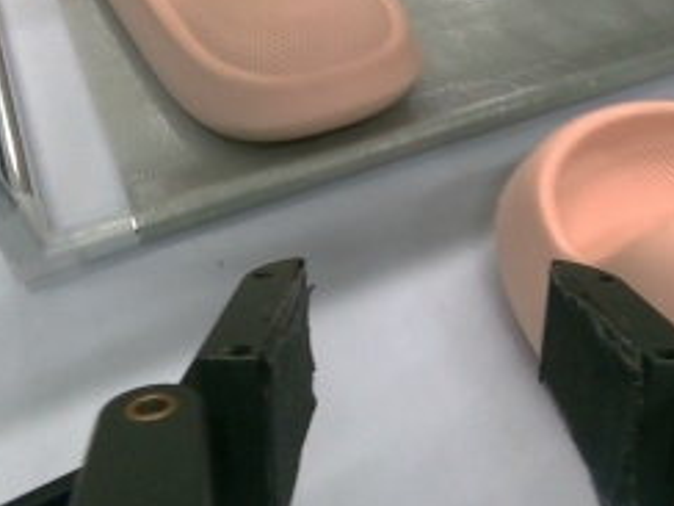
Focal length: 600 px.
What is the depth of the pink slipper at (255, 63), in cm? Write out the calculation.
Real size ≈ 9.0 cm
Edges: (150, 63), (418, 63)
Size in pixels = 418 − 150 = 268 px
Distance from the camera = focal length × real size / size in pixels = 600 × 9.0 / 268 = 20.1 cm
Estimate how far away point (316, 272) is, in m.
0.18
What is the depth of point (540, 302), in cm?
15.5
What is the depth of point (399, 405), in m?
0.16
